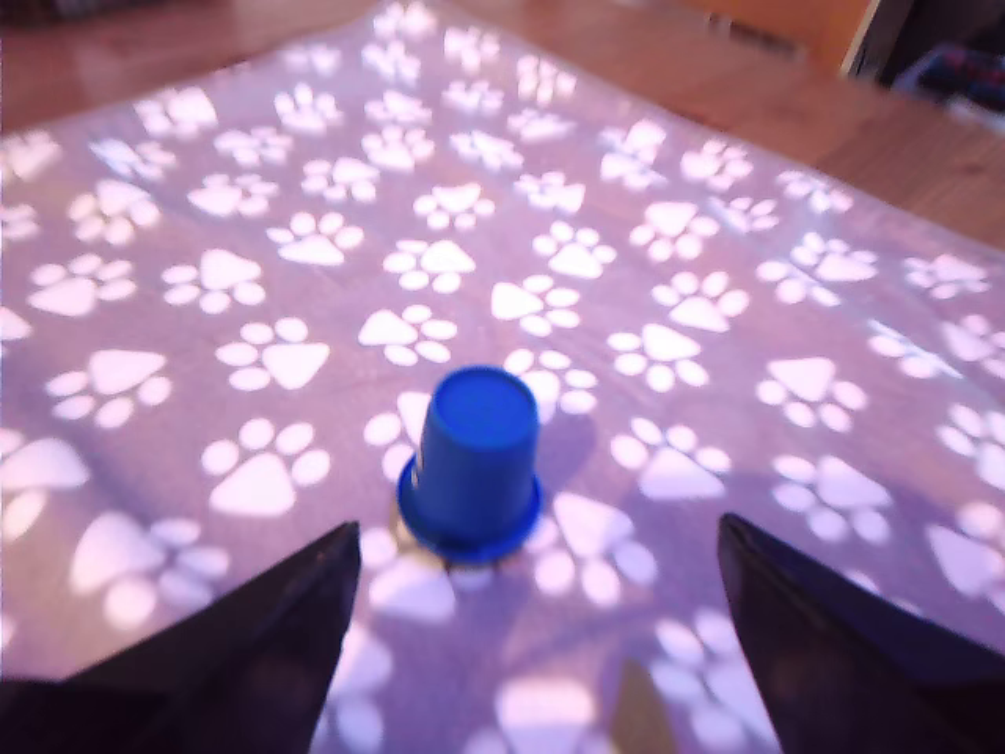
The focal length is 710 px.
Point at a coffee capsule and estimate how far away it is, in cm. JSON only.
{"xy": [468, 468], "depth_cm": 15.3}
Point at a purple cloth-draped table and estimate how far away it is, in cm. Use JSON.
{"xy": [189, 220], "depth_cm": 26.6}
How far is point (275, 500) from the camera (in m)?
0.18
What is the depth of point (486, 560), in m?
0.17
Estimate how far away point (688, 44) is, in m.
0.47
